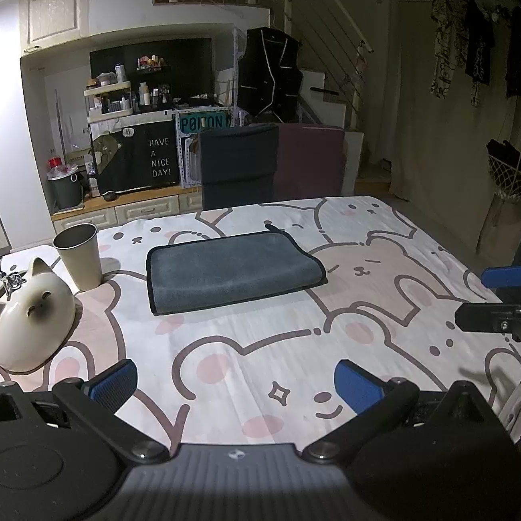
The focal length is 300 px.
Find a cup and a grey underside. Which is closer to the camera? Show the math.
Cup: at (75, 257), depth ≈ 44.4 cm
Grey underside: at (199, 273), depth ≈ 51.6 cm
Compare the depths: 44.4 < 51.6
Answer: cup
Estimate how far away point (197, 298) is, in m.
0.460
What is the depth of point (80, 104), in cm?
178.4
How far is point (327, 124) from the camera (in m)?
2.035
